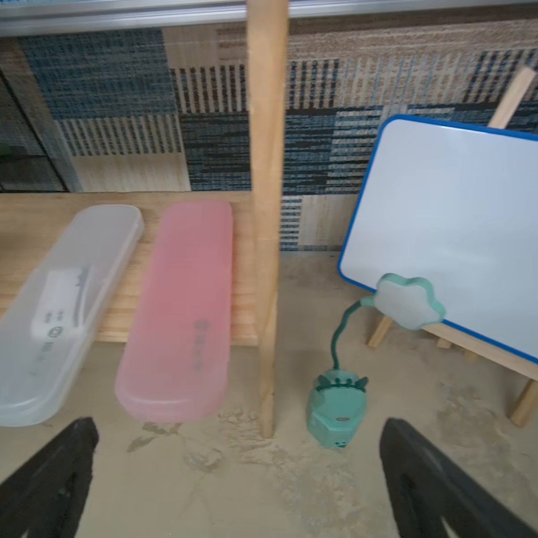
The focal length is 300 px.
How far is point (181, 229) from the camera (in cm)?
31.0
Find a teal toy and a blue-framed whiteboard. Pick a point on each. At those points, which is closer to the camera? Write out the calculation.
Teal toy: pixel (403, 297), depth: about 22.9 cm
Blue-framed whiteboard: pixel (531, 223), depth: about 31.5 cm
Depths: 22.9 < 31.5
Answer: teal toy
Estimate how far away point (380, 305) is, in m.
0.252
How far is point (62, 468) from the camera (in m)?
0.079
